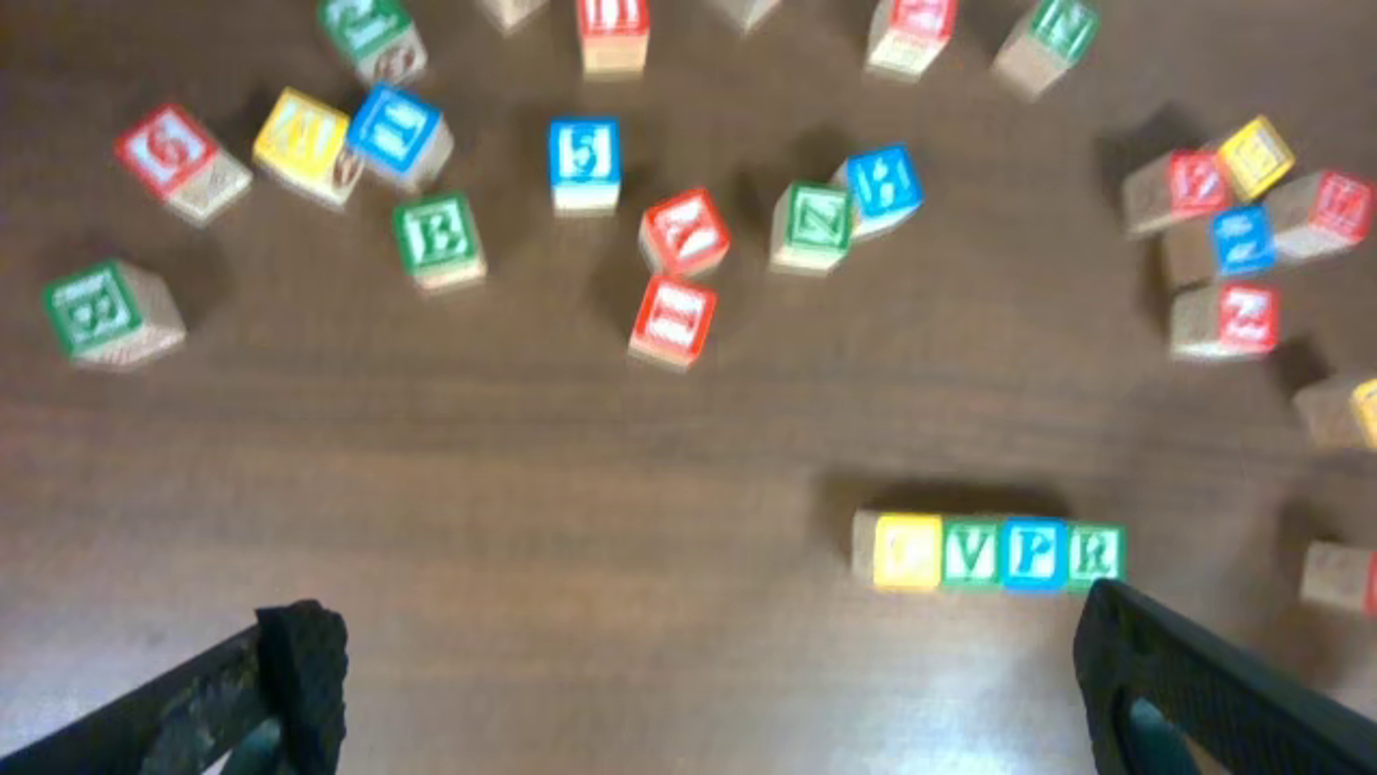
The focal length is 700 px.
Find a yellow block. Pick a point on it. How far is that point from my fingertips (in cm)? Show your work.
Where the fingertips would meet: at (681, 636), depth: about 9.5 cm
Yellow block: at (906, 530), depth: about 31.2 cm
Ahead = object depth - fingertip depth = 31.2 - 9.5 = 21.7 cm
Right of the fingertips: about 9.8 cm
Down from the fingertips: about 3.0 cm
Distance = sqrt(ahead^2 + right^2 + down^2) = sqrt(21.7^2 + 9.8^2 + 3.0^2) = 24.0 cm
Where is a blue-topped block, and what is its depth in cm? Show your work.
Pixel: (1035, 541)
Edges: (1034, 519), (1034, 590)
Apparent size = 590 - 519 = 71 px
True size: about 3.2 cm
Distance from the camera = focal length * true size / apparent size = 700 * 3.2 / 71 = 31.5 cm
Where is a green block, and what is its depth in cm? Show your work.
Pixel: (93, 308)
Edges: (78, 275), (106, 342)
Apparent size = sqrt((106 - 78)^2 + (342 - 275)^2) = 73 px
True size: about 2.9 cm
Distance from the camera = focal length * true size / apparent size = 700 * 2.9 / 73 = 27.8 cm
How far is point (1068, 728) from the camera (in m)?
0.346
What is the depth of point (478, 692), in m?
0.313
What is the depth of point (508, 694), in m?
0.315
